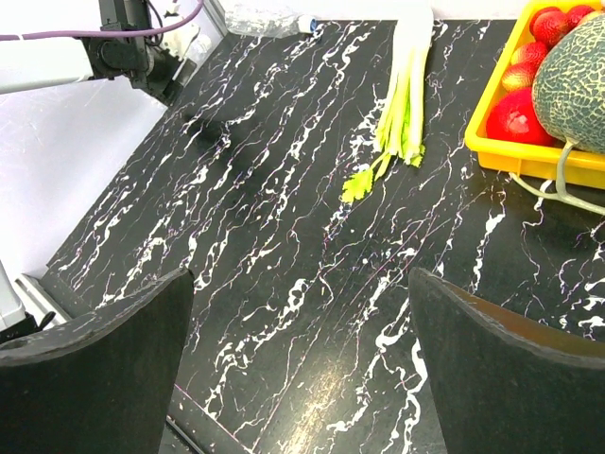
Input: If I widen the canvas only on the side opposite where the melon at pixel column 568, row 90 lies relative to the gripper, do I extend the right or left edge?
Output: left
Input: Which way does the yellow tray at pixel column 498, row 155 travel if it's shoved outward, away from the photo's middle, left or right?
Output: right
